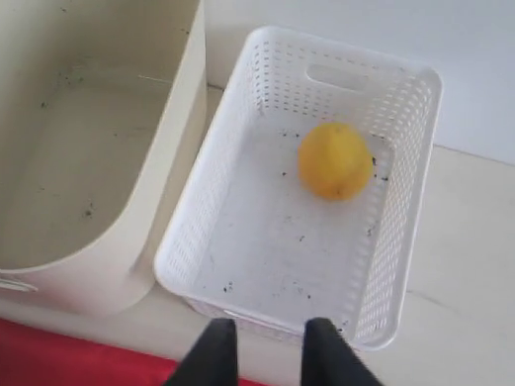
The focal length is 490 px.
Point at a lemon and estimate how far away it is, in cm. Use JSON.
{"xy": [334, 155], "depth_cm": 35.4}
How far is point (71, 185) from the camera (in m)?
0.399
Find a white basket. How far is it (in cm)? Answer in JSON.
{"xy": [257, 251], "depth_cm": 38.0}
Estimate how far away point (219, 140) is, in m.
0.340
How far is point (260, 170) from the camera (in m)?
0.408
